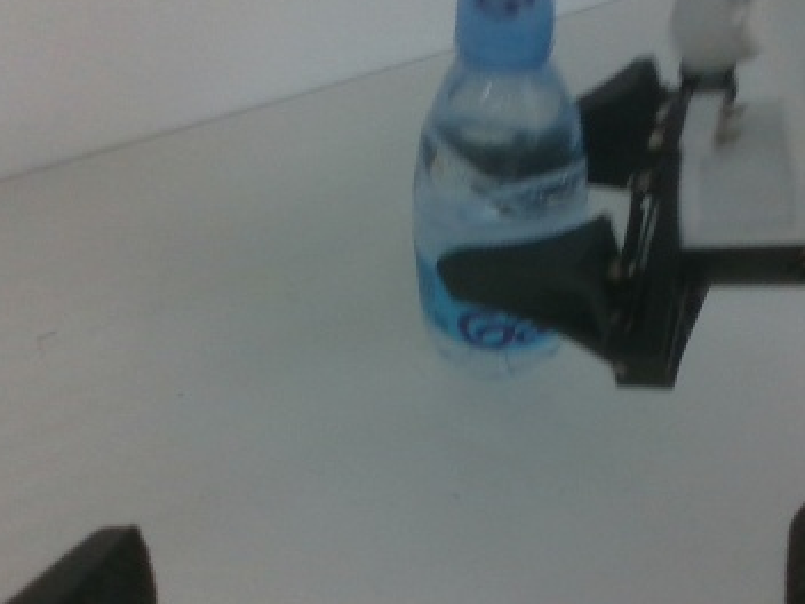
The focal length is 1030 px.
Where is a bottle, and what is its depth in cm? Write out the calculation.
Location: (501, 154)
Opposite edges: (417, 175), (584, 175)
Apparent span = 584 - 417 = 167 px
Real span ≈ 6.0 cm
Depth = focal length * real span / apparent span = 1030 * 6.0 / 167 = 37.0 cm
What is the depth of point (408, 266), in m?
0.521
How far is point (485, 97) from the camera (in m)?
0.340
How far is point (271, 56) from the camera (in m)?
0.591
